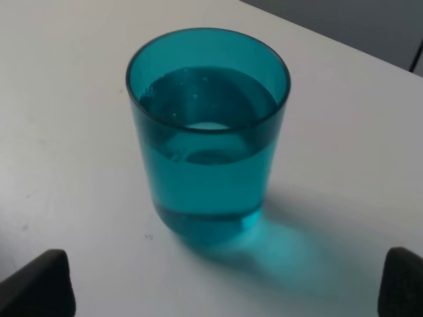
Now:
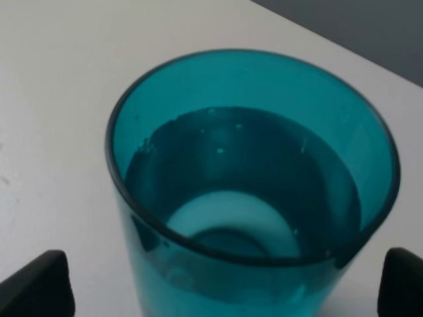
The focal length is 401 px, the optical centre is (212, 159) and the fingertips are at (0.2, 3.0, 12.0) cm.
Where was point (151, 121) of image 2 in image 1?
[148, 78]
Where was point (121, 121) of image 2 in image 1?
[132, 75]
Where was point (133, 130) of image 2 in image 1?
[139, 83]
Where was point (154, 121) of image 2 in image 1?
[150, 77]
